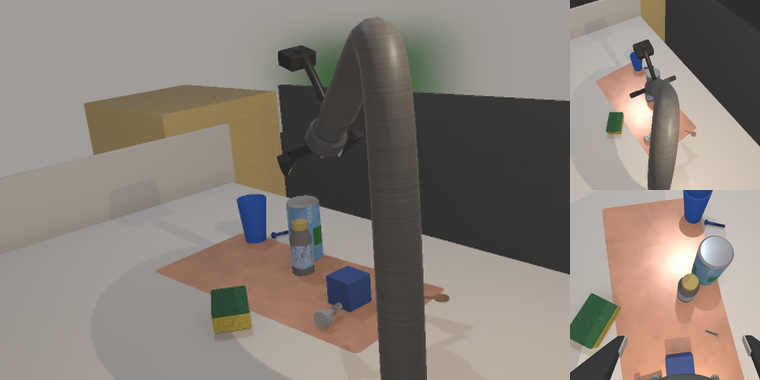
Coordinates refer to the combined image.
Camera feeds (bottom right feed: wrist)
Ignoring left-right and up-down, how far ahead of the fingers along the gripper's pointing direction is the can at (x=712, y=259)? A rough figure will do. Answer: 17 centimetres
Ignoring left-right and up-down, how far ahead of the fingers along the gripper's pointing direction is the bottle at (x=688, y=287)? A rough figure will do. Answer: 15 centimetres
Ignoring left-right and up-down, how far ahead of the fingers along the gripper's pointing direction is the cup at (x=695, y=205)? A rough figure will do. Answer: 30 centimetres
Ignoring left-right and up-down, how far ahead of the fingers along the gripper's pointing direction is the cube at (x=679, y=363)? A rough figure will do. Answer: 10 centimetres
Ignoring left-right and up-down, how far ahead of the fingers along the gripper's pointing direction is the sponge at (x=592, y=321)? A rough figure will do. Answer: 16 centimetres
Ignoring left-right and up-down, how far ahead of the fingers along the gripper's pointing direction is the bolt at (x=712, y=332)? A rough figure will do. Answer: 18 centimetres
